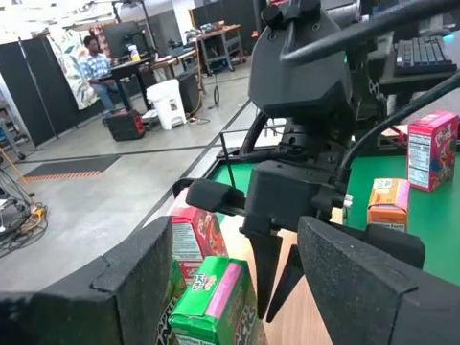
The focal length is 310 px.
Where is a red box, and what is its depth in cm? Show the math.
Pixel: (433, 130)
Edges: (430, 191), (434, 112)
Span in pixels = √((434 - 430)² + (191 - 112)²) = 79 px
Actual span ≈ 13.7 cm
Distance from the camera = focal length · actual span / span in pixels = 310 · 13.7 / 79 = 53.8 cm
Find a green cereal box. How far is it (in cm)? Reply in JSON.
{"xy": [215, 319], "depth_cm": 22.6}
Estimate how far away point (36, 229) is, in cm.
277.6
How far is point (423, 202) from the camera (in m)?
0.527
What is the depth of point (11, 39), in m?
5.028
